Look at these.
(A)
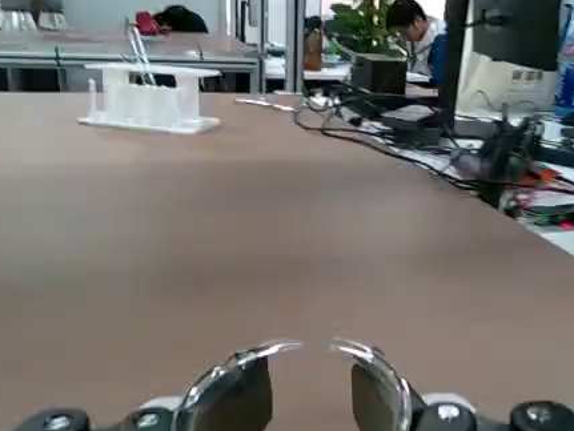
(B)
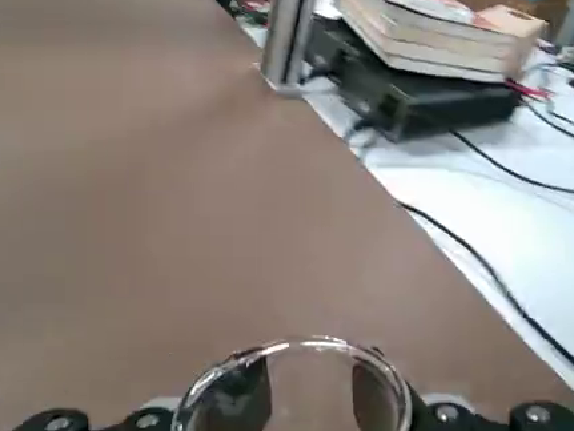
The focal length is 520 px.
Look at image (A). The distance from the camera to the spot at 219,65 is 191.2 centimeters.
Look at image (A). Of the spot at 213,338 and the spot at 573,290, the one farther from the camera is the spot at 573,290.
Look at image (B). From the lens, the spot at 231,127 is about 53.4 centimeters away.
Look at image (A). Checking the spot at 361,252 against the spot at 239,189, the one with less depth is the spot at 361,252.
